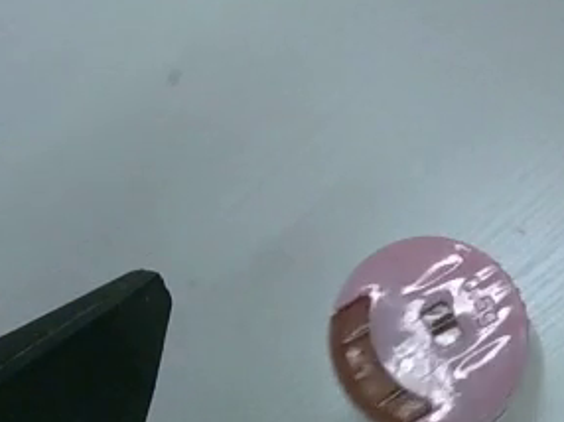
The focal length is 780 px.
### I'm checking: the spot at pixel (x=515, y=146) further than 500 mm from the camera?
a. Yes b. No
b

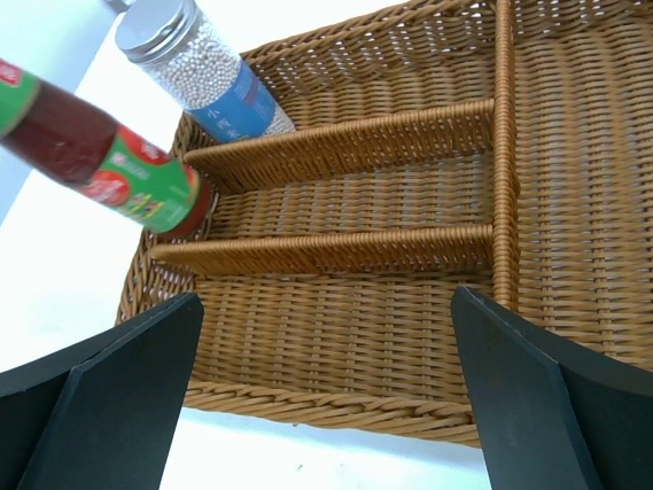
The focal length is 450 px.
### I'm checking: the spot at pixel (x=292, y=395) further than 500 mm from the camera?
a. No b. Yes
a

